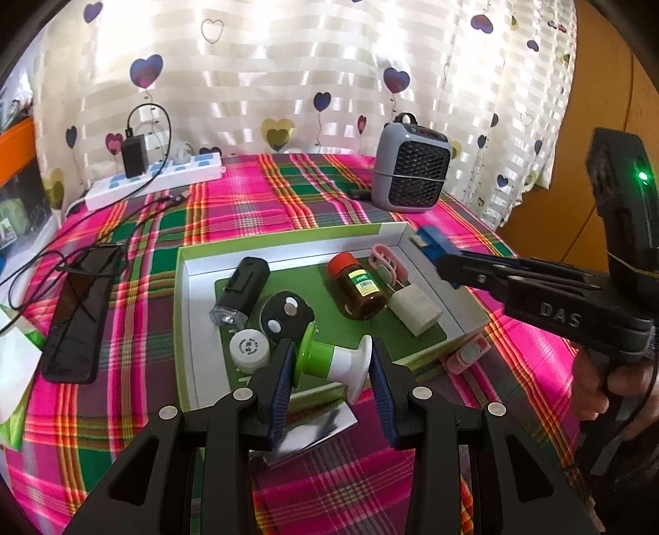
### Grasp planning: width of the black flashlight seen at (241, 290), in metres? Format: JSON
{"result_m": 0.028}

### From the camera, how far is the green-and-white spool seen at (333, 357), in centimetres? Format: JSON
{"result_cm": 10.8}

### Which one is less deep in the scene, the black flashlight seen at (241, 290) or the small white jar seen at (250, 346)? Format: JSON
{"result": "small white jar"}

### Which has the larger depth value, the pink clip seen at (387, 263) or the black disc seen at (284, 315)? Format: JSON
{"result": "pink clip"}

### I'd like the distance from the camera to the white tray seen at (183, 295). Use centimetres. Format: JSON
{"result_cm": 17.8}

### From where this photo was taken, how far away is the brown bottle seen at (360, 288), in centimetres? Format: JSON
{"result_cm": 19.5}

